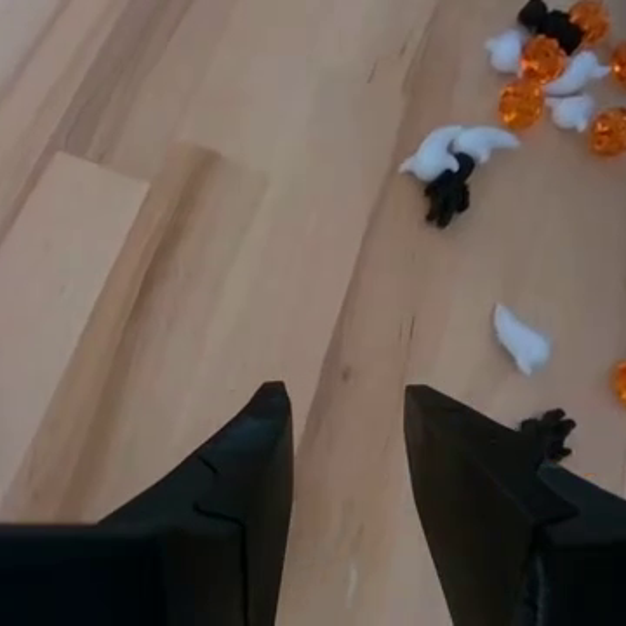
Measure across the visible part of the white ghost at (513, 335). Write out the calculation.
True size ≈ 2.8 cm
Edges: (494, 316), (542, 364)
Size in pixels = √((542 - 494)² + (364 - 316)²) = 68 px
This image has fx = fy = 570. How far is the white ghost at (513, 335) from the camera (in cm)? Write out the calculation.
Depth = focal length · true size / size in pixels = 570 · 2.8 / 68 = 23.5 cm
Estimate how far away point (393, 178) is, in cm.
25.8
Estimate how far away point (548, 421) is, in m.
0.232
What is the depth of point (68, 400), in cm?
20.8
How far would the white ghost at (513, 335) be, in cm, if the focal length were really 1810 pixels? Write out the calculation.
Depth = focal length · true size / size in pixels = 1810 · 2.8 / 68 = 74.5 cm
